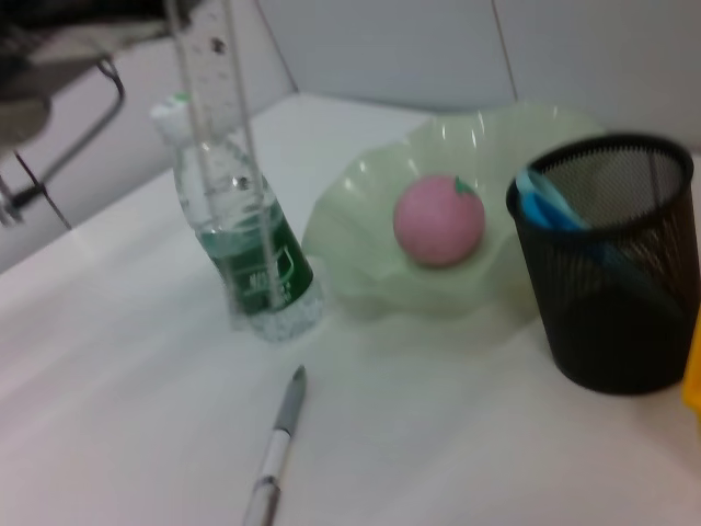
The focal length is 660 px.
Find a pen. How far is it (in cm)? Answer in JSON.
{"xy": [266, 490], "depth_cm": 35.6}
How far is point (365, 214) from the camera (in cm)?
51.6
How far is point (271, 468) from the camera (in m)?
0.369
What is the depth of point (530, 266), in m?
0.325
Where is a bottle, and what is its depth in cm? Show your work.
Location: (222, 210)
Edges: (196, 233), (275, 197)
Span in the image = √((275 - 196)² + (233 - 197)²) = 87 px
True span ≈ 5.6 cm
Depth = focal length · true span / span in the image = 660 · 5.6 / 87 = 42.5 cm
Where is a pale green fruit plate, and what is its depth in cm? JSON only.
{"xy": [483, 147], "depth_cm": 52.5}
